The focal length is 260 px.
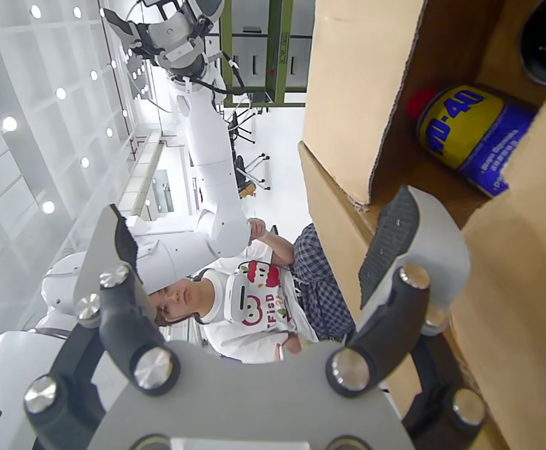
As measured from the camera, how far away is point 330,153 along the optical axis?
213 millimetres

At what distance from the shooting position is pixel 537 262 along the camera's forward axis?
0.084 metres

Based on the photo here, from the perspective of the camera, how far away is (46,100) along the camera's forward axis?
155.04 inches

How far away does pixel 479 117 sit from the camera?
177mm

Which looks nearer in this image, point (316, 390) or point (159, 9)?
point (316, 390)

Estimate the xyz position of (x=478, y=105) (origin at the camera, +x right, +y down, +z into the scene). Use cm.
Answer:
(15.3, -8.8, 18.0)

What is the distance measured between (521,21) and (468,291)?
8.67 inches

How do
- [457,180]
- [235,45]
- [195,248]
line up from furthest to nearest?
[235,45]
[195,248]
[457,180]

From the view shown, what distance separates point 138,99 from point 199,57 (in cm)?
654.9

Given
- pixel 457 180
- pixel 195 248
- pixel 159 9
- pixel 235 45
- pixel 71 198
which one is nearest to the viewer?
pixel 457 180

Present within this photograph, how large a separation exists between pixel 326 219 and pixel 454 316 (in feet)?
0.472

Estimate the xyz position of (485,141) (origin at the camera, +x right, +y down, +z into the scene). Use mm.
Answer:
(146, -57, 172)

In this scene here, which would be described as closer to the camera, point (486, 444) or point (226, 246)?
point (486, 444)

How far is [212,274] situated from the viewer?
1.003 m

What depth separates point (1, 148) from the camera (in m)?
3.389

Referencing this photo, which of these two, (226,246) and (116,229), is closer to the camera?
(116,229)

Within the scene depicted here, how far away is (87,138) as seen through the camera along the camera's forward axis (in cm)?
489.1

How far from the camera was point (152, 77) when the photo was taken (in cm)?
530.7

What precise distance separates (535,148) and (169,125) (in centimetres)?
661.8

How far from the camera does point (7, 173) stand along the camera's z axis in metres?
3.518

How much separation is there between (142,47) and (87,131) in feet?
19.941

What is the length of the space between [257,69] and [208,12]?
1483mm

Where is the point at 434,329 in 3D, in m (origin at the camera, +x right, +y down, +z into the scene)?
(0.047, 0.031, 0.080)
